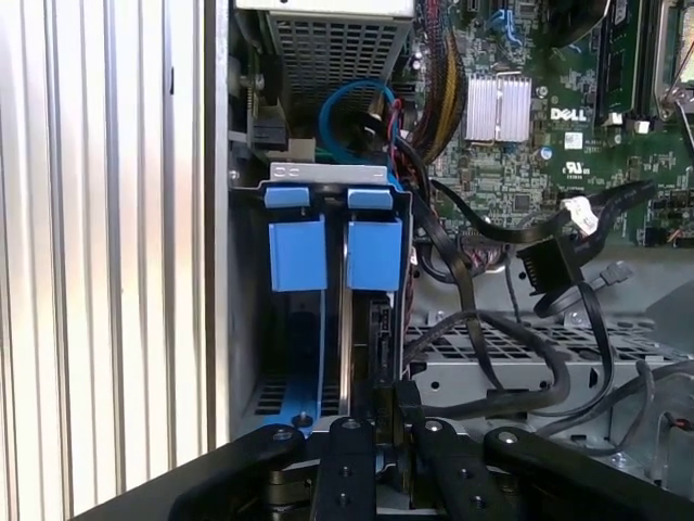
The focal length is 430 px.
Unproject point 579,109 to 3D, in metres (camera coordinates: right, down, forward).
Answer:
(0.163, -0.110, 0.298)

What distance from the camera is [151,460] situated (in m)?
0.33

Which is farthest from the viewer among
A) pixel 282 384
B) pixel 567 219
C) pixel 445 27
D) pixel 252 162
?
pixel 567 219

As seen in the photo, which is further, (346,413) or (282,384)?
(282,384)

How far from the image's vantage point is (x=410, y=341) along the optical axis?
0.27 m

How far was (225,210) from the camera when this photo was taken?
0.15 metres

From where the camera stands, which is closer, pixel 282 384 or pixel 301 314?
pixel 282 384

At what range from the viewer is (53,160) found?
30.2 cm

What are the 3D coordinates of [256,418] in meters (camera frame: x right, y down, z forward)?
(-0.044, 0.073, 0.205)

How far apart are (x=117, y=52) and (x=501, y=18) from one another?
26.4cm

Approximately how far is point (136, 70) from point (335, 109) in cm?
17.0

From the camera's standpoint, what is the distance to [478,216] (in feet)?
1.00

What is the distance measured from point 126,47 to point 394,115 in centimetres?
21.8

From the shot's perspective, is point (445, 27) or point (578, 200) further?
point (578, 200)

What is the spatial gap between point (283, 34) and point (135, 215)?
20.3 cm

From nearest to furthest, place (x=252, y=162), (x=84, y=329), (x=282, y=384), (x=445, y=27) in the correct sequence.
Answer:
(x=252, y=162) < (x=445, y=27) < (x=282, y=384) < (x=84, y=329)

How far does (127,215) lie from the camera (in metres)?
0.31

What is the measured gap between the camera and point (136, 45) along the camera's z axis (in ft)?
0.98

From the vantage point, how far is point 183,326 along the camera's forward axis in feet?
1.04

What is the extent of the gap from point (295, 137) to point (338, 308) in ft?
0.41

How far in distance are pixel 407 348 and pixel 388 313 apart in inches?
3.14

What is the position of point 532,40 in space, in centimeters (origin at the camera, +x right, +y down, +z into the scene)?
(12.7, -15.5, 29.2)

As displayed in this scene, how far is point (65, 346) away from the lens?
315 mm
